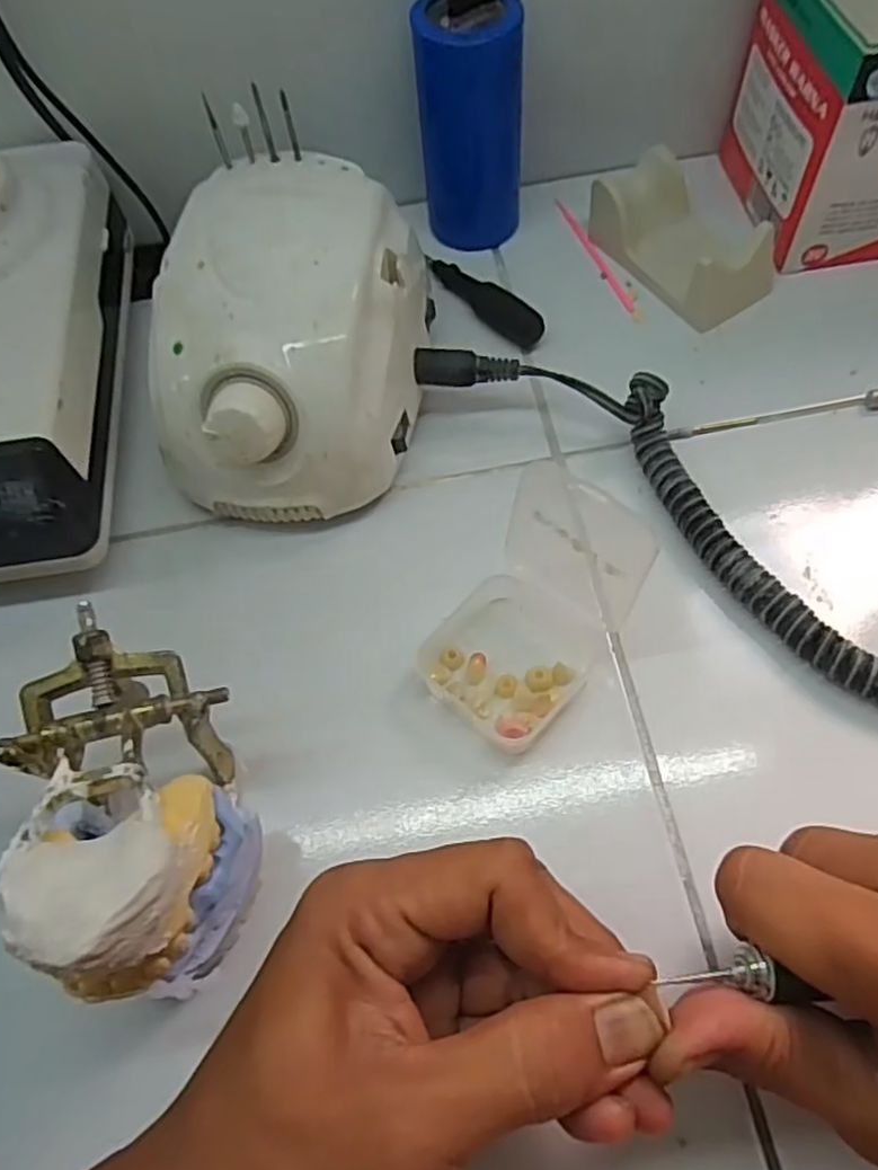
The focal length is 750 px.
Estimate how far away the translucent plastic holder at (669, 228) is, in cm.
38.0
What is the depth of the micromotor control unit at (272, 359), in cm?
32.1
